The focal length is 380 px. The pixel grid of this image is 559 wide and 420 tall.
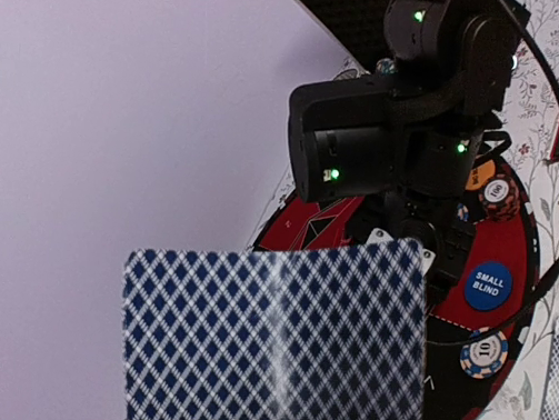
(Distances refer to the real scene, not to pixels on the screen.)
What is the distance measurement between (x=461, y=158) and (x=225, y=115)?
522mm

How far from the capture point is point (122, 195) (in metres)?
0.567

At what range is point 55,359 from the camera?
19.34 inches

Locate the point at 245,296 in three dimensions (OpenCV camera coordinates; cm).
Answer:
(-0.6, 1.5, 6.6)

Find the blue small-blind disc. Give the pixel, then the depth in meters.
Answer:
[488, 283], 0.311 meters

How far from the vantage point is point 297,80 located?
767 mm

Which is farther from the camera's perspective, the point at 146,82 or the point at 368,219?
the point at 146,82

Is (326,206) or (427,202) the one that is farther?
(326,206)

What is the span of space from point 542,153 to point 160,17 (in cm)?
62.8

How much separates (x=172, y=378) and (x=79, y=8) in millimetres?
672

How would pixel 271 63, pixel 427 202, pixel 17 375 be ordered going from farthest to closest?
pixel 271 63 → pixel 17 375 → pixel 427 202

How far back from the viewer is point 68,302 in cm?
51.1

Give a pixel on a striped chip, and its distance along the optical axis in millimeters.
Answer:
(485, 352), 264 millimeters

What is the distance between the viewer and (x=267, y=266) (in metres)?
0.067

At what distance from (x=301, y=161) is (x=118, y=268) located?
1.488 ft

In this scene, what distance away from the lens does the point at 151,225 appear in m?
0.593

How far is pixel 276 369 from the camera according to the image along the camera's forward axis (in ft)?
0.198

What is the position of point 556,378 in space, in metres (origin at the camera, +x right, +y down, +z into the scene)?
(0.217, 0.126, 0.220)

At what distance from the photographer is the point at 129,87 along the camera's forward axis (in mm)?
573
